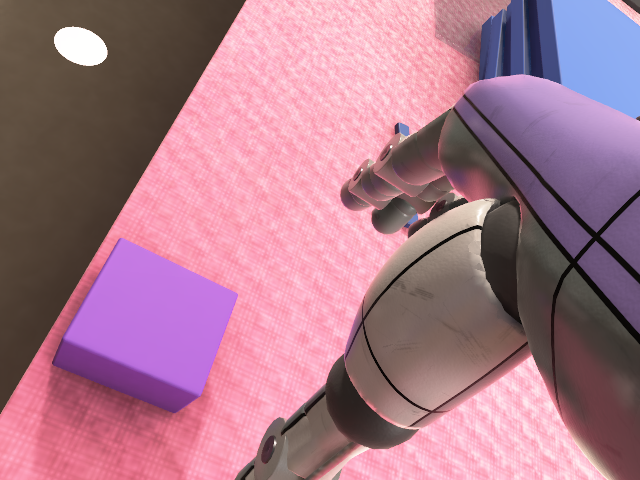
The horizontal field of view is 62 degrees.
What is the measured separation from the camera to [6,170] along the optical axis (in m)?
1.133

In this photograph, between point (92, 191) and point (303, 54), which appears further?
point (92, 191)

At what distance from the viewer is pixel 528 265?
0.248 ft

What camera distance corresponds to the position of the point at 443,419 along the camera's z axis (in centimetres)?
44.0

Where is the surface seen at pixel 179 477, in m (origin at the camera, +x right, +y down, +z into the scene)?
(-0.084, 0.143, 0.323)

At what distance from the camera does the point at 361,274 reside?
1.531 feet

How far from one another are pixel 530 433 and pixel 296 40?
0.448 m

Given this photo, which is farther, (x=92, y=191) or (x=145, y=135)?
(x=145, y=135)

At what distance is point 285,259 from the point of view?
43.4 centimetres

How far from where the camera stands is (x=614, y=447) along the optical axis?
6.3cm

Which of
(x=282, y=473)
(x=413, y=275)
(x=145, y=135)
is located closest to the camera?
(x=413, y=275)

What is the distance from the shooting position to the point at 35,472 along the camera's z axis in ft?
0.947

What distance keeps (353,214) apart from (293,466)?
378mm

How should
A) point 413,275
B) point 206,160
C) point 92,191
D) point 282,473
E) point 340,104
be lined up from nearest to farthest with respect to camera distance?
1. point 413,275
2. point 282,473
3. point 206,160
4. point 340,104
5. point 92,191

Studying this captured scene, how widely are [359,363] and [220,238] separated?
1.047 feet

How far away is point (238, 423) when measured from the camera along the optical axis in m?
0.355

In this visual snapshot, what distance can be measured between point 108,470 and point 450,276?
28.8 cm

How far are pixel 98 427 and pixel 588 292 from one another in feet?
1.030

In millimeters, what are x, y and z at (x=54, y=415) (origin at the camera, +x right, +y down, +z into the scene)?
(-151, 100, 305)

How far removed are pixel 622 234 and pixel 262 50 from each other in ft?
1.686

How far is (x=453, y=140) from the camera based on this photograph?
0.119m

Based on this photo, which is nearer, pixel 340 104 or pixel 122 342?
pixel 122 342

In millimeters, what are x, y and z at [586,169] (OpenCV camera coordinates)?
(37, -10, 75)
